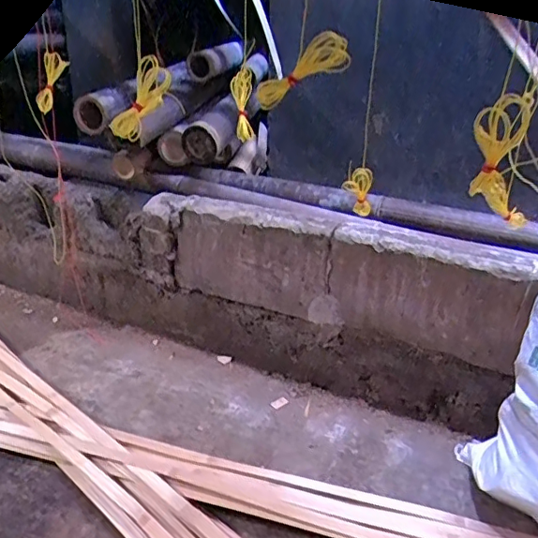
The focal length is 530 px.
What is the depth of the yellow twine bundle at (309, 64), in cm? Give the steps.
Opposite edges: (256, 93), (347, 43)
Physical span ≈ 9.7 cm
Span in pixels = √((347 - 256)² + (93 - 43)²) = 104 px
Depth = focal length × physical span / span in pixels = 530 × 9.7 / 104 = 49.4 cm
